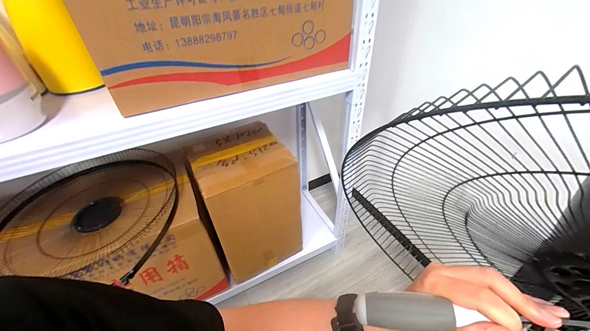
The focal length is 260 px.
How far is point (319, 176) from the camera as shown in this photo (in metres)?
1.705

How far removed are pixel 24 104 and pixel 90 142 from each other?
0.489ft

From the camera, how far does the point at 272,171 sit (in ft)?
2.716

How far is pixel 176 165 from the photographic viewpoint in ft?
3.193

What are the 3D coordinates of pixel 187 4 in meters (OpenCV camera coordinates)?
(-0.209, -0.312, 0.506)

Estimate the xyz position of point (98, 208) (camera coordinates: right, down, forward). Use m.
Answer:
(-0.626, 0.137, 0.832)

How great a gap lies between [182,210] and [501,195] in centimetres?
78.6

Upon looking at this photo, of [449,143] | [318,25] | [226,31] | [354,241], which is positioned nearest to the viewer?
[449,143]

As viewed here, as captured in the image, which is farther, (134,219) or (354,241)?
(354,241)

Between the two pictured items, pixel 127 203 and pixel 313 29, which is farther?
pixel 127 203

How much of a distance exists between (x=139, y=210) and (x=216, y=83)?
0.502m

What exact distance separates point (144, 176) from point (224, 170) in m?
0.345

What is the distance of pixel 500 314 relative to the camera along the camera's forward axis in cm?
20.9

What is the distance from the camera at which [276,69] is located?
65.8 cm

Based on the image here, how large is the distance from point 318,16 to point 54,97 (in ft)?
2.428

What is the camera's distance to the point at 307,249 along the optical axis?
120.6cm

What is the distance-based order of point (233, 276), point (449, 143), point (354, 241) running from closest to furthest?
point (449, 143), point (233, 276), point (354, 241)

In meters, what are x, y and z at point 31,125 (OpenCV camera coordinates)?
(-0.550, -0.084, 0.545)

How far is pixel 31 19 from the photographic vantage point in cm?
60.5

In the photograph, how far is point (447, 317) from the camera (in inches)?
8.84

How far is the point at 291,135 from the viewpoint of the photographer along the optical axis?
127.6 cm

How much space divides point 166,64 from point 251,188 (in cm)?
40.8

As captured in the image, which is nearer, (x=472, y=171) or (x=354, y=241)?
(x=472, y=171)
